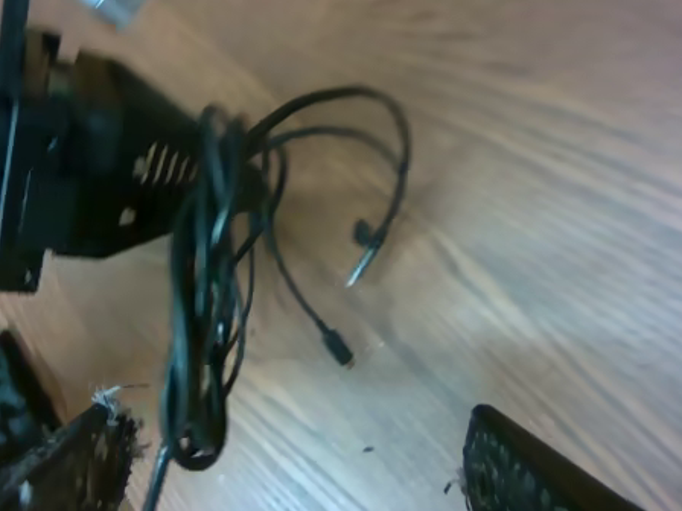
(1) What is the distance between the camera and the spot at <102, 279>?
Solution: 18.2 inches.
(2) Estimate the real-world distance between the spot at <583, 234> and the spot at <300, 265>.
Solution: 7.6 inches.
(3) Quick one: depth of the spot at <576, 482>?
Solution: 2.7 inches.
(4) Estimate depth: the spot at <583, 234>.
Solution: 12.3 inches.
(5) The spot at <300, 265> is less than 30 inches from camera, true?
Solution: Yes.
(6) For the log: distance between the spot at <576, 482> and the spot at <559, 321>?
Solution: 10.4 inches.
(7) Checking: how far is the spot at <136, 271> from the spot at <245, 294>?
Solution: 4.9 inches.
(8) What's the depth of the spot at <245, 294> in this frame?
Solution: 15.7 inches.
